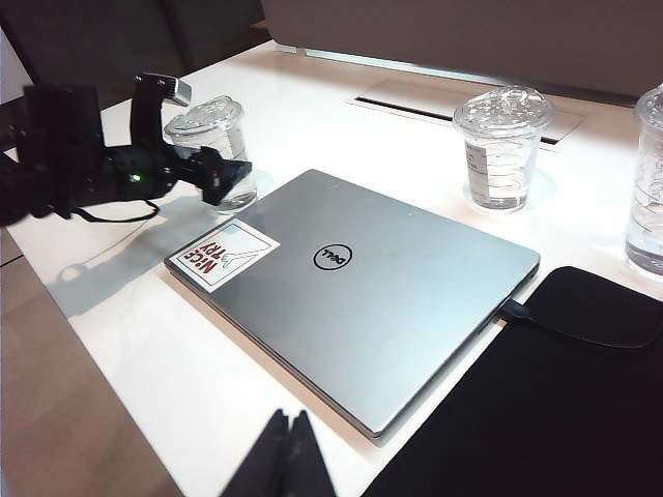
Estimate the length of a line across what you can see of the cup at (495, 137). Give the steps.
True size ~ 12.4 cm
Edges: (475, 201), (513, 86)
Size in the image = sqrt((513 - 475)**2 + (201 - 86)**2) = 121 px
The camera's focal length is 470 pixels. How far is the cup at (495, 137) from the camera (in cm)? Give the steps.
Depth = focal length * true size / size in the image = 470 * 12.4 / 121 = 48.2 cm
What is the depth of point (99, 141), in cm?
44.8
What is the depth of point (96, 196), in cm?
45.6
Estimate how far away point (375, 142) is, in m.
0.70
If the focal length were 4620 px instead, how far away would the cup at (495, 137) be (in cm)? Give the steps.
Depth = focal length * true size / size in the image = 4620 * 12.4 / 121 = 473.5 cm
